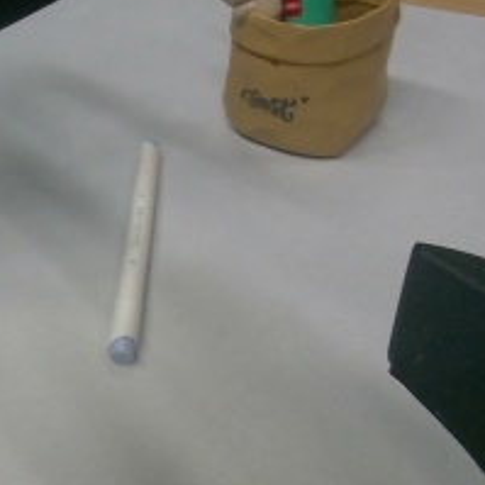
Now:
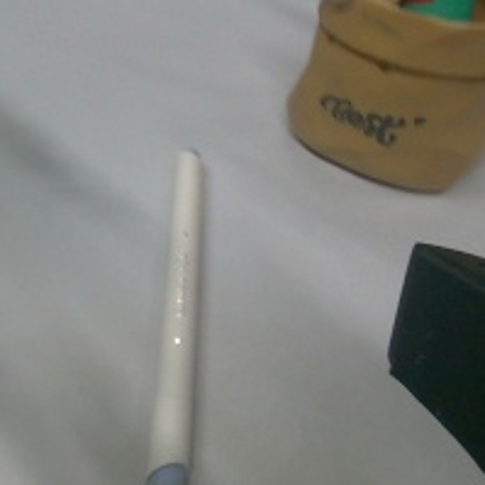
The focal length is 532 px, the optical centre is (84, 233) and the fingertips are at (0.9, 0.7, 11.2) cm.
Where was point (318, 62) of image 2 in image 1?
[234, 66]
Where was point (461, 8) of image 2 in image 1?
[321, 17]
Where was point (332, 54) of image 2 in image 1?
[242, 58]
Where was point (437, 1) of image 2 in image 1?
[304, 14]
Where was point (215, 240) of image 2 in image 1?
[167, 203]
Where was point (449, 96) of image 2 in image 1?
[320, 78]
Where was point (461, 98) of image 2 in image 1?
[328, 79]
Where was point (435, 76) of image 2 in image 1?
[306, 64]
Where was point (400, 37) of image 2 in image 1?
[278, 39]
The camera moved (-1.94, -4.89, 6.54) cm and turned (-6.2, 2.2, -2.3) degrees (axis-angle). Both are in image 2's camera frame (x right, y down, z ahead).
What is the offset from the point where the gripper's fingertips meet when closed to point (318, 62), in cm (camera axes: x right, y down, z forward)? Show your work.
Match in image 1: (234, 66)
Lens distortion: small
Without the rotation = (234, 66) rotated by (6.2, -2.2, 2.3) degrees = (226, 9)
Disparity in x = 226 - 318 = -92 px
Pixels from centre = 226 - 84 = 142 px
Depth = (focal length * move right - pixels from centre * move ahead) / disparity = (532 * (-1.94) - 142 * 6.54) / (-92) = (-1032.08 - 928.68) / (-92) = -1960.76 / (-92) = 21.3 cm
Right of the camera = (x - centre x) * depth / focal length = (318 - 84) * 21.3 / 532 = 9.4 cm
Down from the camera = (y - centre y) * depth / focal length = (62 - 233) * 21.3 / 532 = -6.8 cm
Offset = (right, down, depth) - fingertips = (9.4, -6.8, 21.3) - (0.9, 0.7, 11.2) = (8.5, -7.5, 10.1) cm
Between the fingers? no
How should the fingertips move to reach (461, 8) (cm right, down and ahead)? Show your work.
Match in image 1: (321, 17)
Lens distortion: small
Without the rotation = (321, 17) rotated by (6.2, -2.2, 2.3) degrees = (318, -39)
Disparity in x = 318 - 461 = -143 px
Pixels from centre = 318 - 84 = 234 px
Depth = (focal length * move right - pixels from centre * move ahead) / disparity = (532 * (-1.94) - 234 * 6.54) / (-143) = (-1032.08 - 1530.36) / (-143) = -2562.44 / (-143) = 17.9 cm
Right of the camera: about 12.9 cm
Down from the camera: about -7.7 cm
Offset = (right, down, depth) - fingertips = (12.9, -7.7, 17.9) - (0.9, 0.7, 11.2) = (12.0, -8.4, 6.7) cm
Between the fingers? no
